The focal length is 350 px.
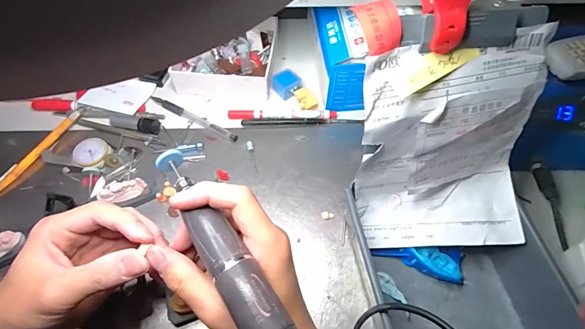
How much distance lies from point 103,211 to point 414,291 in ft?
0.89

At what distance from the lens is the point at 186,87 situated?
47.2cm

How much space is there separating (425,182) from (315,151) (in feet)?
0.46

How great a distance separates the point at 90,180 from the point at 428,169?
1.182ft

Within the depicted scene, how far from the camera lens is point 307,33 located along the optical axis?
0.55 metres

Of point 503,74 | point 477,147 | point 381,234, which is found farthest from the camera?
point 381,234

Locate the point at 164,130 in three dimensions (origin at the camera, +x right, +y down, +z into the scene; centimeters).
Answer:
(-16.2, -4.3, 44.2)

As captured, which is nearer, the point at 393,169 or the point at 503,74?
the point at 503,74

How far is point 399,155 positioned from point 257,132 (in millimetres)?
195

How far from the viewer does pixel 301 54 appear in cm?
53.3

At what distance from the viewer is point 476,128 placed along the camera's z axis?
11.02 inches

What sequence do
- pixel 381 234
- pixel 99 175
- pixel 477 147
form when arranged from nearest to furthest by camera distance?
pixel 477 147 < pixel 381 234 < pixel 99 175

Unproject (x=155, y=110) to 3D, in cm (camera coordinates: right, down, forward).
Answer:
(-17.9, -7.0, 45.5)

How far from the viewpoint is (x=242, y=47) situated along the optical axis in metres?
0.47

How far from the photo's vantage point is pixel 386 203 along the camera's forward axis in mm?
346

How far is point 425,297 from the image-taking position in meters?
0.32

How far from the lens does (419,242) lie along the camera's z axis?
329mm

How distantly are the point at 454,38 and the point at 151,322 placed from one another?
1.119 feet

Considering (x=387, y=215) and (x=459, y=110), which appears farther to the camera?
(x=387, y=215)

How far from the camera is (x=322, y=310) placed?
32.2 cm

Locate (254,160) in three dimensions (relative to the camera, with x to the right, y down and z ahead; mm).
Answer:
(-45, -5, 412)

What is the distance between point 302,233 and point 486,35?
0.778 ft

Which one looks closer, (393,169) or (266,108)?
(393,169)
